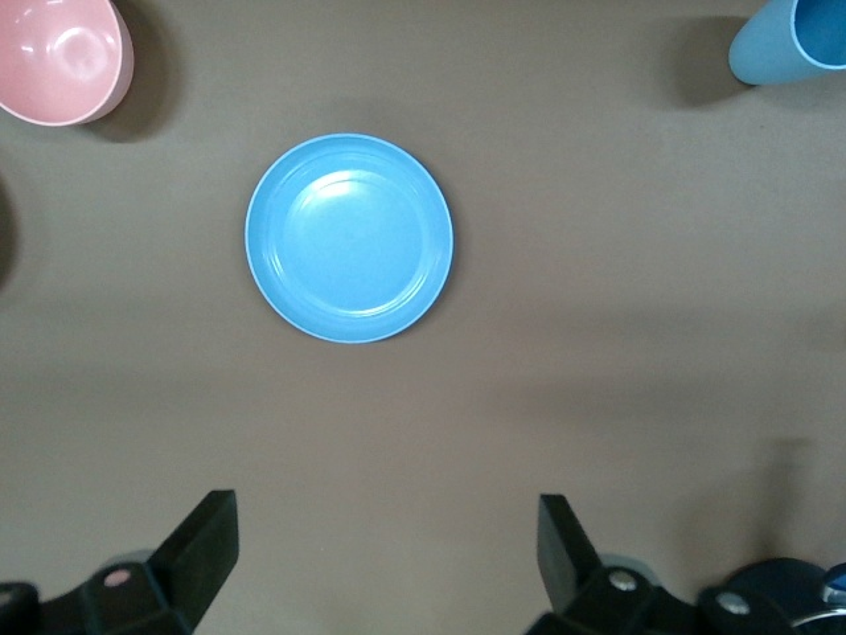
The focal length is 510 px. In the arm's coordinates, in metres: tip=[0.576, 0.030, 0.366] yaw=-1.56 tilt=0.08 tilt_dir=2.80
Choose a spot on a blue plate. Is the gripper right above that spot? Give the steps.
Blue plate: at (350, 238)
Going straight down, the gripper lands at: (421, 313)
Offset right in the picture: about -0.069 m
Offset up in the picture: about 0.073 m
Picture right, in the arm's axes = (cos(yaw), sin(yaw)) = (cos(-1.56), sin(-1.56)) = (0.011, -1.000)
Picture up, in the arm's axes = (-sin(yaw), cos(yaw)) = (1.000, 0.011)
Move = offset right * picture right + offset up * picture up = -0.069 * (0.011, -1.000) + 0.073 * (1.000, 0.011) = (0.072, 0.070) m
Goal = tip + move = (0.576, 0.030) + (0.072, 0.070) = (0.648, 0.100) m
Distance to move = sqrt(0.072^2 + 0.070^2) = 0.100 m
Lined up (within 0.02 m)? 0.100 >= 0.02, so no
